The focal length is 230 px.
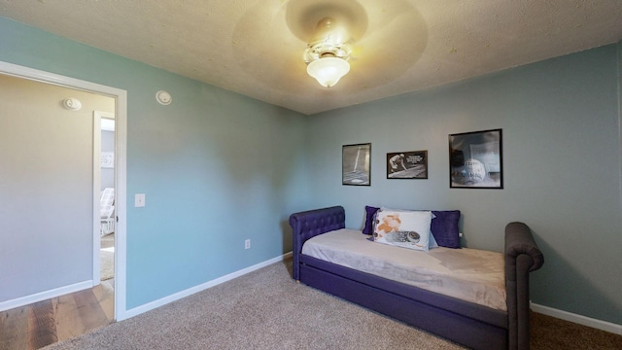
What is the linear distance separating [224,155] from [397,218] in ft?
7.17

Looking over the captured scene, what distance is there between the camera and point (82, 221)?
2744mm

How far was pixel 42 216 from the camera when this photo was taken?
2.52 metres

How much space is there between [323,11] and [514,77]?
6.87 feet

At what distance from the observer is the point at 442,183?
8.87ft

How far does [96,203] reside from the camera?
9.36ft

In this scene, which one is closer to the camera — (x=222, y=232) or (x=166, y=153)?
(x=166, y=153)

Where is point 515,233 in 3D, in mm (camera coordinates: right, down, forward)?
(1573, 452, 1801)

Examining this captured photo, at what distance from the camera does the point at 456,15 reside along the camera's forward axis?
5.06 feet

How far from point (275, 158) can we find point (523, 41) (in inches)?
113

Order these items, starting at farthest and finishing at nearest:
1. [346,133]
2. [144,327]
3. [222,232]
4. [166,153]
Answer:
[346,133] → [222,232] → [166,153] → [144,327]

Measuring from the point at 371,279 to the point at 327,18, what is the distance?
7.14ft

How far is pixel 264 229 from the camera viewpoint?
3.38 meters

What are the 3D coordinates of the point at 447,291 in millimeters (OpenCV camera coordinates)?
(1075, 914, 1844)

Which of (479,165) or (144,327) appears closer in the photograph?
(144,327)

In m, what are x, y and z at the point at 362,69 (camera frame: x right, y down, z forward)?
(0.50, -1.04, 2.31)

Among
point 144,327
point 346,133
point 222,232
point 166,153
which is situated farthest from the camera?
point 346,133

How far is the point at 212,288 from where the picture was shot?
2.71 metres

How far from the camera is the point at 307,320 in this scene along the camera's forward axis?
212 centimetres

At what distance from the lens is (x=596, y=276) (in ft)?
6.45

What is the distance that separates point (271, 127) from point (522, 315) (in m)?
3.19

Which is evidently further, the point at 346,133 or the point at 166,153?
the point at 346,133

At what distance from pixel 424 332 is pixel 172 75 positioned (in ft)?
11.0
